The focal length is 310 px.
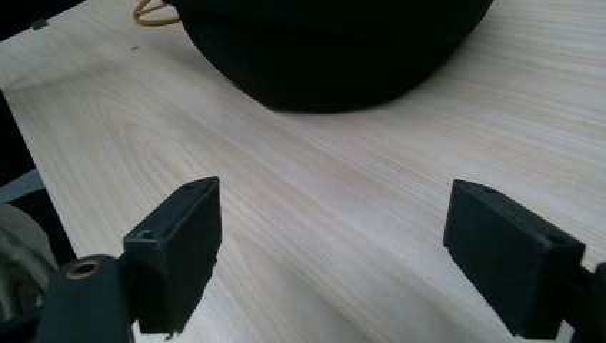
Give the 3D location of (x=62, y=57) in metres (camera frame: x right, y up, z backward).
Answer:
(-0.300, 0.141, -0.384)

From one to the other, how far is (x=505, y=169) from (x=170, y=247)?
0.148 meters

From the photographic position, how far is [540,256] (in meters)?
0.061

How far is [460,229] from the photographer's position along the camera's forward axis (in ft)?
0.286

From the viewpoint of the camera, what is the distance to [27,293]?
9.22 inches

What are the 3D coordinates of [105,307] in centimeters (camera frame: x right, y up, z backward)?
(-3.1, -2.2, -4.9)

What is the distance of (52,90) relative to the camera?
32.6cm

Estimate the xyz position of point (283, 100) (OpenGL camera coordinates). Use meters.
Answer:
(-0.012, 0.046, -0.201)

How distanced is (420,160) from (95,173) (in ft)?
0.700

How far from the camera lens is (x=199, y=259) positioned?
76mm

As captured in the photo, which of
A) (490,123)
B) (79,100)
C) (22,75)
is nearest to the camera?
(490,123)

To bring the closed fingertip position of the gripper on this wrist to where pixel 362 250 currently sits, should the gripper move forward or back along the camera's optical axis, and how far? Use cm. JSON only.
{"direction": "forward", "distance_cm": 2.3}

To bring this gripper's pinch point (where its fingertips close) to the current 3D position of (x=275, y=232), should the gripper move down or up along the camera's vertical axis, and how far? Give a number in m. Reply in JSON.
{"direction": "down", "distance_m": 0.023}

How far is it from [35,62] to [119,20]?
0.383 feet

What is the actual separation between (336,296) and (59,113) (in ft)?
1.014

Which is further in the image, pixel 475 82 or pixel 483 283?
pixel 475 82

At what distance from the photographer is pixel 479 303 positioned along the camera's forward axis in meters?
0.112

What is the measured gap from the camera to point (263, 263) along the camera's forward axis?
142 millimetres

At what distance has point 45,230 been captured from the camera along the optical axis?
10.20 inches

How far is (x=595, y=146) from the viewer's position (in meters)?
0.142

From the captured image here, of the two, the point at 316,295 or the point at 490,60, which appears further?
the point at 490,60

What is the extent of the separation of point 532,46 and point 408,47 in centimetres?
9.1

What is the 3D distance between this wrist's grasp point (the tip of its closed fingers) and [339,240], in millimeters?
39

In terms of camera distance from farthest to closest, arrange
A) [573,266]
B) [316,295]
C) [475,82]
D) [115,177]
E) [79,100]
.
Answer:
[79,100] → [115,177] → [475,82] → [316,295] → [573,266]

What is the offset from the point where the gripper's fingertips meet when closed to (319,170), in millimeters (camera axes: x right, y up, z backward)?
(0, 7, -58)

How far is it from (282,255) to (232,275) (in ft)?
0.081
